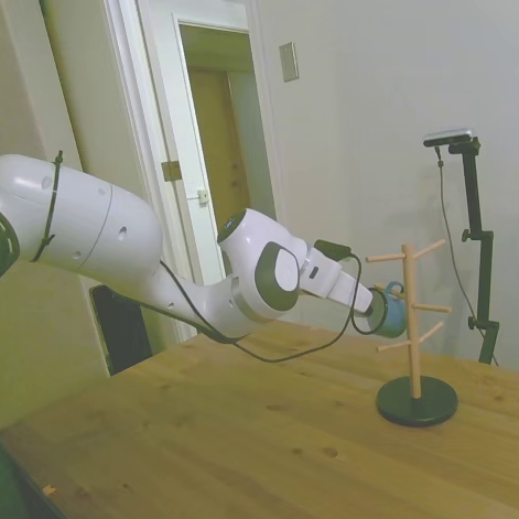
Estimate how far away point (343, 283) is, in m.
0.705
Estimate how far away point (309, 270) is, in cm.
71.8
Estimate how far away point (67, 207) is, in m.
0.440
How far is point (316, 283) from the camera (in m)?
0.701
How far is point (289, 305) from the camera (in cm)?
63.6
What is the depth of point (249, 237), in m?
0.650
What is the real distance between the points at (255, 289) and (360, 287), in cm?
19.2
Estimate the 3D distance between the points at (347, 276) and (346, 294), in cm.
3.1
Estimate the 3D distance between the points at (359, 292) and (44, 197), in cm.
46.2
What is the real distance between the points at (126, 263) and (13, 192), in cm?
12.6
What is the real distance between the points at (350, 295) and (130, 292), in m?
0.334
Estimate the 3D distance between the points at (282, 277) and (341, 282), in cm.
11.7
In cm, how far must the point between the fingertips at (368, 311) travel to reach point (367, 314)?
1.2
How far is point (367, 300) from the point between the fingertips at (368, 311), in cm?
14.7
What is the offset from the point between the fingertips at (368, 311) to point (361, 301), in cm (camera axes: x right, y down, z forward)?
-3.1, -3.2, -14.7
